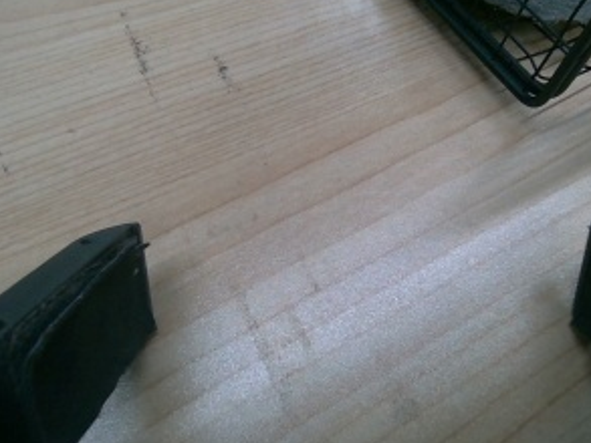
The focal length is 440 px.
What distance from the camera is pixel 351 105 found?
0.399 ft

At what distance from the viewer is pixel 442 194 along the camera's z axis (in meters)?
0.108

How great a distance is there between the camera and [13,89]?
130 mm

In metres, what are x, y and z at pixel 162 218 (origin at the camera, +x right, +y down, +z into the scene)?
(-0.033, -0.001, 0.109)

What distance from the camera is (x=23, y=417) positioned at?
0.056 m

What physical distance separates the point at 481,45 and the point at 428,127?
0.093 ft

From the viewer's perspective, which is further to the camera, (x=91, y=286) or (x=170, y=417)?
(x=170, y=417)

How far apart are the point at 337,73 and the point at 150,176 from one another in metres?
0.060

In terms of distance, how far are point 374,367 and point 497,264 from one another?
3.7 centimetres

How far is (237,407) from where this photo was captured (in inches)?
3.53

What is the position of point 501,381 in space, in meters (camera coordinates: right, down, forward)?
(0.043, 0.033, 0.089)

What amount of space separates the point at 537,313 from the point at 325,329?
47 mm

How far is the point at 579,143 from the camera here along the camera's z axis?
112 mm

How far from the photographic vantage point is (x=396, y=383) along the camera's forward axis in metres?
0.090

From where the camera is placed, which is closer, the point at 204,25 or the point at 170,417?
the point at 170,417

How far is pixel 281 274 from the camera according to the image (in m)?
0.102

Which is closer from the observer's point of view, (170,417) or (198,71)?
(170,417)

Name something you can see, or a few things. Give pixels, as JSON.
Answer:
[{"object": "basket", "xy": [541, 41]}]
